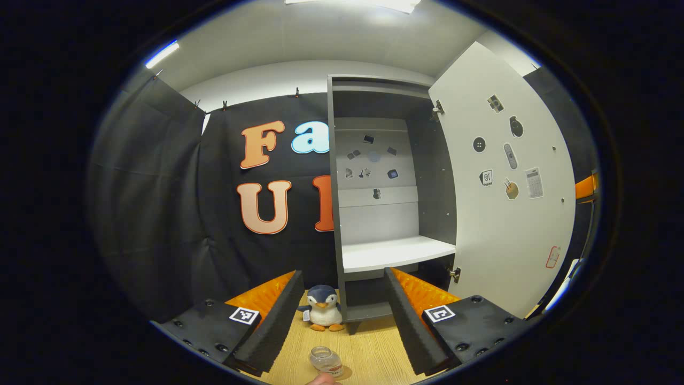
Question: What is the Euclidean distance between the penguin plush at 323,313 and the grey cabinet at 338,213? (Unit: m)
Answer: Just about 0.423 m.

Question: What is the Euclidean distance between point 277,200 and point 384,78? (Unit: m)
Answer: Just about 0.817 m.

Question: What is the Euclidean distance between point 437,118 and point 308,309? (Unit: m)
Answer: Just about 0.901 m.

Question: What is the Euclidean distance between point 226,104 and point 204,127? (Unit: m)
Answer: Just about 0.289 m.

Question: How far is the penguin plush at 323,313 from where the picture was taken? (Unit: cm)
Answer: 45.3 cm from the camera.

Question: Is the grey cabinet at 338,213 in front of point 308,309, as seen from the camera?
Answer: yes

